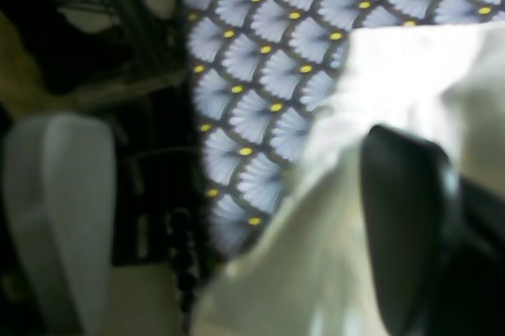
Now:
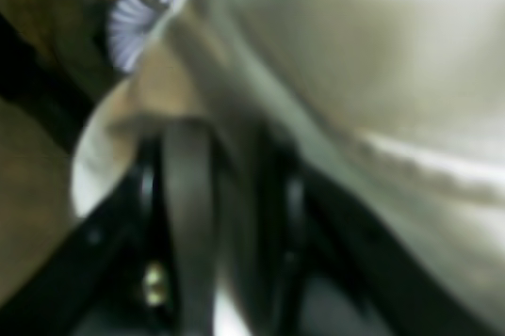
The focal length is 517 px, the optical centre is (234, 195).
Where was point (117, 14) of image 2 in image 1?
[211, 141]
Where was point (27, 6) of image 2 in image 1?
[22, 102]
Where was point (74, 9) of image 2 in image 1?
[67, 109]
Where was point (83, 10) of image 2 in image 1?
[75, 111]
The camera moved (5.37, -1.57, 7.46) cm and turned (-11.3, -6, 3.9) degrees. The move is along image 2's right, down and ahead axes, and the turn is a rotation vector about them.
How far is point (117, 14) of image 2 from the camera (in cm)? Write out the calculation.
In image 1: (211, 141)
Lens distortion: small
With the camera's turn undone = (211, 141) rotated by (11.3, 6, -3.9) degrees = (258, 34)
Parallax in x = 258 − 117 = 141 px
Pixels from centre = 258 − 234 = 24 px
Depth = (focal length × move right − pixels from centre × move ahead) ÷ parallax = (517 × 5.37 − 24 × 7.46) ÷ 141 = (2776.29 − 179.04) ÷ 141 = 2597.25 ÷ 141 = 18.4 cm
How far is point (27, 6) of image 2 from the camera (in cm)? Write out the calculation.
In image 1: (22, 102)
Lens distortion: small
With the camera's turn undone = (22, 102) rotated by (11.3, 6, -3.9) degrees = (64, 11)
Parallax in x = 64 − 27 = 37 px
Pixels from centre = 64 − 234 = -170 px
Depth = (focal length × move right − pixels from centre × move ahead) ÷ parallax = (517 × 5.37 − (-170) × 7.46) ÷ 37 = (2776.29 − (-1268.2)) ÷ 37 = 4044.49 ÷ 37 = 109.3 cm
